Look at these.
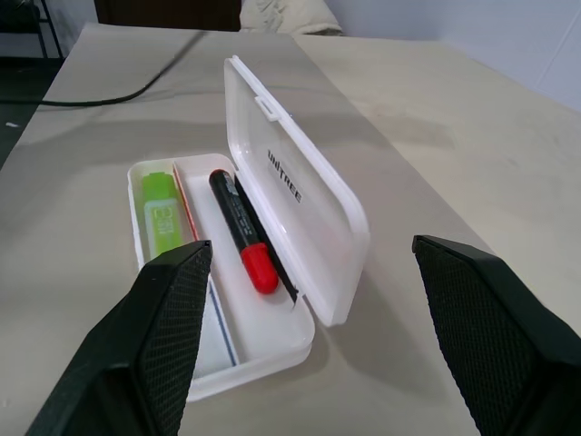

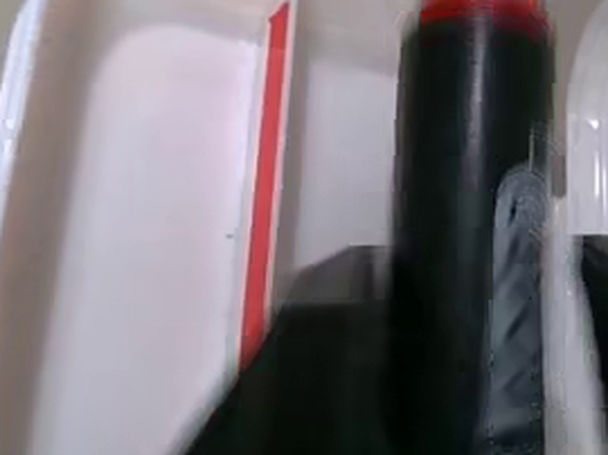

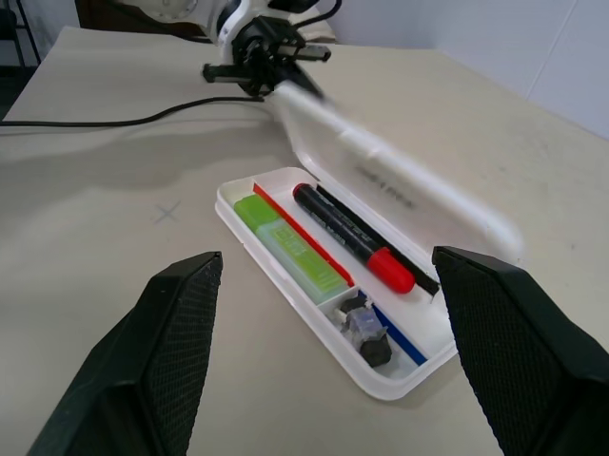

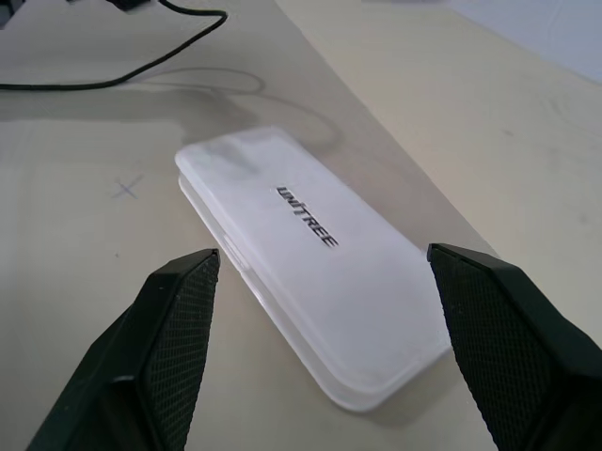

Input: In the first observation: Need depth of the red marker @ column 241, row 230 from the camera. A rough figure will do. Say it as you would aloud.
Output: Twenty-five centimetres.
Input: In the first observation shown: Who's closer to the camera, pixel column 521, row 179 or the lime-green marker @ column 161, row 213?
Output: The lime-green marker @ column 161, row 213.
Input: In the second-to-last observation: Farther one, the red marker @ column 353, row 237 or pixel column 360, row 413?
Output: The red marker @ column 353, row 237.
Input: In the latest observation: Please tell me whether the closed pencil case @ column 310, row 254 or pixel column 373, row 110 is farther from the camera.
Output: Pixel column 373, row 110.
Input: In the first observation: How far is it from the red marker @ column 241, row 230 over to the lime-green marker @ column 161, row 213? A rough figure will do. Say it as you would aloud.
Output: Six centimetres.
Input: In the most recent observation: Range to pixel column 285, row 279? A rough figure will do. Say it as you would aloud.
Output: Nineteen centimetres.
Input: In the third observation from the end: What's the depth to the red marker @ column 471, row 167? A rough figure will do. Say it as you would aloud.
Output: Nine centimetres.
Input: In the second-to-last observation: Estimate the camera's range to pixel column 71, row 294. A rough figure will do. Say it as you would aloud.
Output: Twenty-two centimetres.
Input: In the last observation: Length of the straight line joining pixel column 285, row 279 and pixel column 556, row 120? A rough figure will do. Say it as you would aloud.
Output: Forty-one centimetres.
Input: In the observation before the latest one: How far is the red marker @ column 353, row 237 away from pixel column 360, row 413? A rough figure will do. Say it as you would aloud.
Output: Twelve centimetres.
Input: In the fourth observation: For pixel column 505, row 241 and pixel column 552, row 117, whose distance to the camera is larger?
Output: Pixel column 552, row 117.
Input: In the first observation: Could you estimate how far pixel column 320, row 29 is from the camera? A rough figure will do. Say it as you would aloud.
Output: One hundred centimetres.
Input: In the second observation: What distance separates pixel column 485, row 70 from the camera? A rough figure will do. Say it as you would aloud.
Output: Ten centimetres.
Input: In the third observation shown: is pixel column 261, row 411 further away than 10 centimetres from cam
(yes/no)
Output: Yes.
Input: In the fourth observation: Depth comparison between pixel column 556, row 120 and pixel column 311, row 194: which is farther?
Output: Pixel column 556, row 120.
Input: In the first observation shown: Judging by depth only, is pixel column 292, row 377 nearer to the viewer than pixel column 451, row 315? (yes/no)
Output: No.
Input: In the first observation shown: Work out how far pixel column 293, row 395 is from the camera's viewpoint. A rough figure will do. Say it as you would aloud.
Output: Nineteen centimetres.
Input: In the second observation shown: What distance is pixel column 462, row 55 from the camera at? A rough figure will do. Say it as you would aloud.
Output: Ten centimetres.
